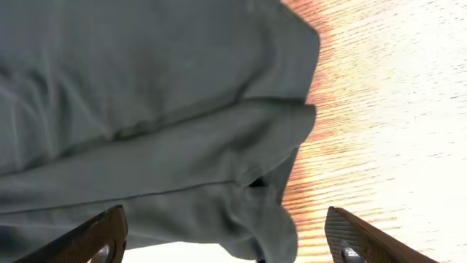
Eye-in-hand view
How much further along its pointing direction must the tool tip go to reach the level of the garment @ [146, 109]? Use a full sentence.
The along-axis distance from the fingertips to the garment @ [146, 109] works out to 10.4 centimetres.
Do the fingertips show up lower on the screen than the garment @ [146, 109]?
Yes.
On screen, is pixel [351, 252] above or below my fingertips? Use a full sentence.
In the picture, pixel [351, 252] is below the fingertips.
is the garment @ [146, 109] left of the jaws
Yes.
